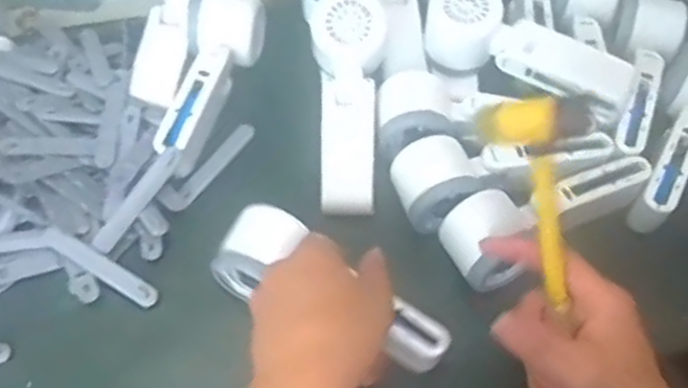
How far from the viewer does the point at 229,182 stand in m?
0.563

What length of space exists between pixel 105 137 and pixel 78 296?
12.6 centimetres

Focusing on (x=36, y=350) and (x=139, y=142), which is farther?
(x=139, y=142)

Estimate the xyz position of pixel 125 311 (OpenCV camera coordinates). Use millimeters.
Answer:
(-153, 84, 492)

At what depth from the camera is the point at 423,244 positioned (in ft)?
1.754

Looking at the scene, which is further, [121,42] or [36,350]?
[121,42]

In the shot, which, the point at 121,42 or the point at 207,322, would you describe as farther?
the point at 121,42

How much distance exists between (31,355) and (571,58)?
1.476 ft

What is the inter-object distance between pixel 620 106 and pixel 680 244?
0.115 meters

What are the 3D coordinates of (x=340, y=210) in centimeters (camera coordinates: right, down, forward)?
(-0.3, 1.4, 53.5)

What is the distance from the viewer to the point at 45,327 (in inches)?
19.15

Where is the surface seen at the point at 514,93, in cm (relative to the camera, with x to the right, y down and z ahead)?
(13.9, -7.9, 59.2)

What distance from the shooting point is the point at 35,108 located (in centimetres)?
55.2

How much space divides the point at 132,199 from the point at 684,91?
43.9 centimetres

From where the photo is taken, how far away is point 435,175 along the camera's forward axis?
0.523 m

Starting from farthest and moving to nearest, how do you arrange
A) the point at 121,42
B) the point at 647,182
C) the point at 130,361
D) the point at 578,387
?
the point at 121,42 > the point at 647,182 > the point at 130,361 > the point at 578,387

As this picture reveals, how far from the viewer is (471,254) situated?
49.4 cm

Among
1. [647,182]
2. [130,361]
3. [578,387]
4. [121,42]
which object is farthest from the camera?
[121,42]

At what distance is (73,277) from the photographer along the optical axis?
1.636 ft

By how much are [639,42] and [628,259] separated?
0.184 metres

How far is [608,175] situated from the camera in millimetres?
527

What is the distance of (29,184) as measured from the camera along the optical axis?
513 mm

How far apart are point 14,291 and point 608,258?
0.433m
